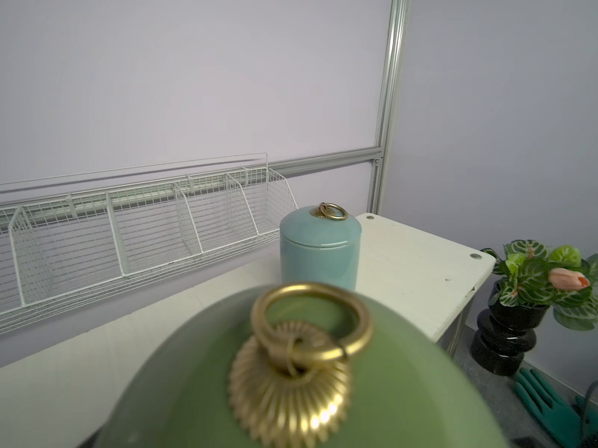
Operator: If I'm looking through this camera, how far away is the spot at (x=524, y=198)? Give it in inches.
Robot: 23.5 inches
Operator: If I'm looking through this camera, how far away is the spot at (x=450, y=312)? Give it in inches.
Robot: 9.8 inches
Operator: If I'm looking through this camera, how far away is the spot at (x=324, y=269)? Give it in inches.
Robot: 8.3 inches
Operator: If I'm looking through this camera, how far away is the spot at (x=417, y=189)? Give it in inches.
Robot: 31.4 inches
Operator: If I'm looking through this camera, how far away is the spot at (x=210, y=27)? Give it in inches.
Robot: 18.1 inches
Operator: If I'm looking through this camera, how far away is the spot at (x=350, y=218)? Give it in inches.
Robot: 8.9 inches
